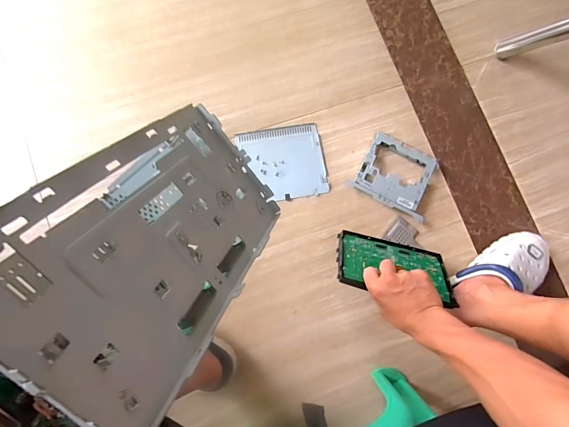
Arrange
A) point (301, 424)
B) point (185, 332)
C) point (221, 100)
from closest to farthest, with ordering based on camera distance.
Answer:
1. point (185, 332)
2. point (301, 424)
3. point (221, 100)

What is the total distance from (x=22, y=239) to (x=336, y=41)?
2.486 ft

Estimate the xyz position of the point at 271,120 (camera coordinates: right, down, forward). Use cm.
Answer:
(-2.7, -19.5, 73.1)

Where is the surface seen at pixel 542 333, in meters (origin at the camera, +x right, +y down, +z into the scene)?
(0.345, 0.160, 0.464)

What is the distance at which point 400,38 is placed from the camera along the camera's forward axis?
2.523 feet

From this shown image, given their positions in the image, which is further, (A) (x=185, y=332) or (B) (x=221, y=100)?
(B) (x=221, y=100)

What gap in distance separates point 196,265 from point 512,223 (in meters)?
0.75

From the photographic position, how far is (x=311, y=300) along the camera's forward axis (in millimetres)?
697

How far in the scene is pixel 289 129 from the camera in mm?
731

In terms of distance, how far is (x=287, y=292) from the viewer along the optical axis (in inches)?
27.10

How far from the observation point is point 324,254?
0.71 meters

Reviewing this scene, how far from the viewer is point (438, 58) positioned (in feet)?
2.50

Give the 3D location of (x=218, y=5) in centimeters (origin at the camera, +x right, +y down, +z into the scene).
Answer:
(-14.6, -45.6, 76.4)

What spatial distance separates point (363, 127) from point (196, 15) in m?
0.44

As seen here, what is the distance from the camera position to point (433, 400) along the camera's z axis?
2.201 ft

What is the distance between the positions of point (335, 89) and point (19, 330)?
72.1 cm

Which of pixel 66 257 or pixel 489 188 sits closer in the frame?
pixel 66 257

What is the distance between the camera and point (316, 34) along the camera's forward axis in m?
0.76

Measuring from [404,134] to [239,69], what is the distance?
0.38 metres

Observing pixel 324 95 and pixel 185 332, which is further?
pixel 324 95

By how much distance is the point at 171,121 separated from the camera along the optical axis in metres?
0.24

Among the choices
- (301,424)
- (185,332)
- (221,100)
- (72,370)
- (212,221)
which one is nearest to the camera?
(72,370)

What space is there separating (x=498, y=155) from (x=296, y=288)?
0.52 metres
